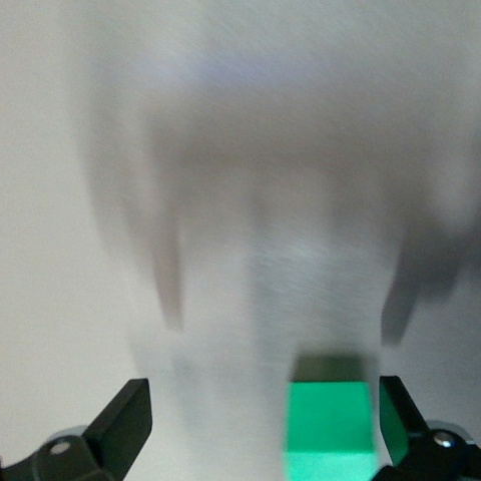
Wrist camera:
You're trying to reach the green cube at pixel <329, 426>. Move left or right?
right
Relative to the claw's center line in the wrist camera, how far up or down is the green cube at pixel <329, 426>? (Unit: centimeters)
down 1.1
